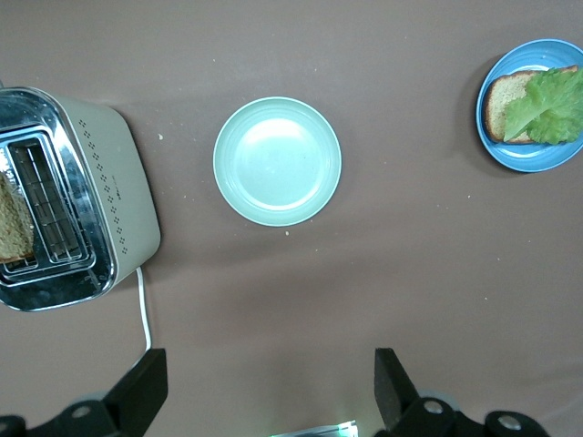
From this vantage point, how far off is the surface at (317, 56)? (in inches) Maybe 21.3 inches.
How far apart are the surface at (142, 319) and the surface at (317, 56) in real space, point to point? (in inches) Just about 20.7 inches.
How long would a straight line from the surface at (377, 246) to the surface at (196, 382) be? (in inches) Somewhere around 16.3 inches.
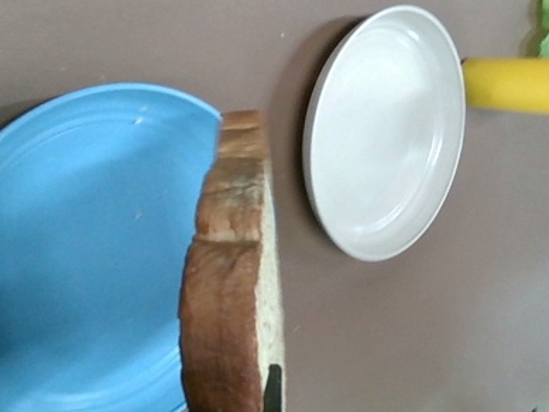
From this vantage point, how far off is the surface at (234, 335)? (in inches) Maybe 4.6 inches.
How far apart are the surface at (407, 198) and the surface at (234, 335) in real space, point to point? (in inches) Just about 15.8 inches.
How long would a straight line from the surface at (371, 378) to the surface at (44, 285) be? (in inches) Somewhere around 13.9 inches.
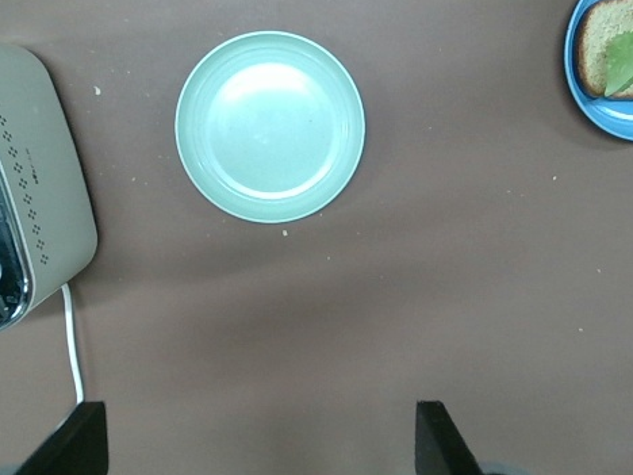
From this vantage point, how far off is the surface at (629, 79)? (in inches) Maybe 21.3 inches.
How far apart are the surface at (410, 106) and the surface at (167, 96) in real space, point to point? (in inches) Just about 10.4 inches.
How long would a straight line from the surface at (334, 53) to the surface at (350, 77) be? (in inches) Somewhere around 1.5 inches.
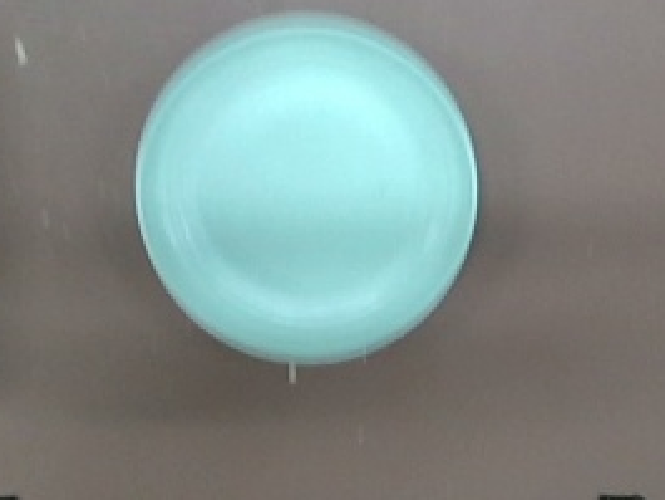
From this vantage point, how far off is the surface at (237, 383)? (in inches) Maybe 24.4 inches.
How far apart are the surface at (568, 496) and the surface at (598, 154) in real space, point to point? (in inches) Just about 8.6 inches.
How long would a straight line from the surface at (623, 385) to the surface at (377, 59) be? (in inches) Somewhere around 10.1 inches.
